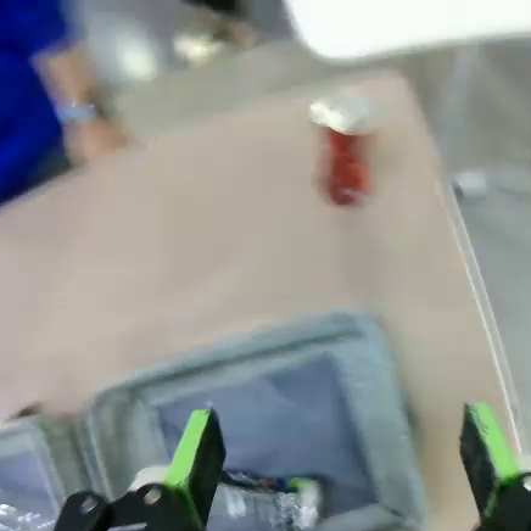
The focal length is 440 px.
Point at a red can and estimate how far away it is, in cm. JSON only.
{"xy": [342, 116], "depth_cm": 37.0}
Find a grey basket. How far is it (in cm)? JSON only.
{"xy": [123, 426], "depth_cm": 41.5}
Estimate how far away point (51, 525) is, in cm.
42.2
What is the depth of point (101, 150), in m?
0.568
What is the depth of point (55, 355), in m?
0.475
